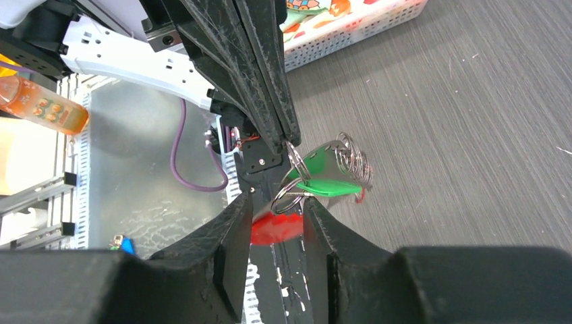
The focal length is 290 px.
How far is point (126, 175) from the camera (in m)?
0.623
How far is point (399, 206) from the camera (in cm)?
43.5
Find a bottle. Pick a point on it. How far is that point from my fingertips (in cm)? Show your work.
Where the fingertips would meet: at (276, 201), depth ≈ 14.9 cm
Bottle: at (34, 104), depth ≈ 59.3 cm
Forward = object depth − fingertip depth = 59.3 − 14.9 = 44.4 cm
Right of the fingertips ≈ -50.6 cm
Down from the fingertips ≈ -14.4 cm
Distance = √(forward² + right² + down²) = √(44.4² + (-50.6)² + (-14.4)²) = 68.8 cm
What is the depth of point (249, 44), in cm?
11.3
